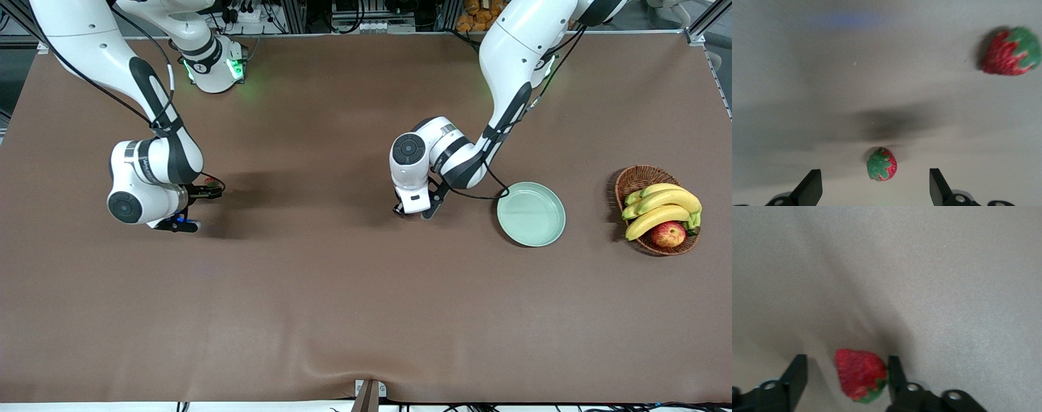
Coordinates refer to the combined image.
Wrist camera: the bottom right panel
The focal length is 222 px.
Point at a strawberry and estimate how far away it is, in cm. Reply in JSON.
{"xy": [860, 375], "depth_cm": 13.8}
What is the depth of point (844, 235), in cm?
15.0
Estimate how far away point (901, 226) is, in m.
0.146
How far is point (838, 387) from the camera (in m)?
0.158
